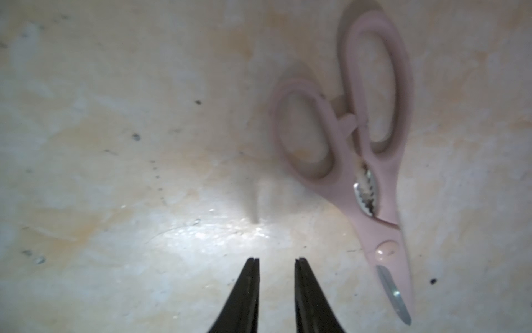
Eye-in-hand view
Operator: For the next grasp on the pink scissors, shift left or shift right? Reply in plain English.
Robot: My answer: right.
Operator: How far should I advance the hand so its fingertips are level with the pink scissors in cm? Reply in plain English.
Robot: 2.6 cm.
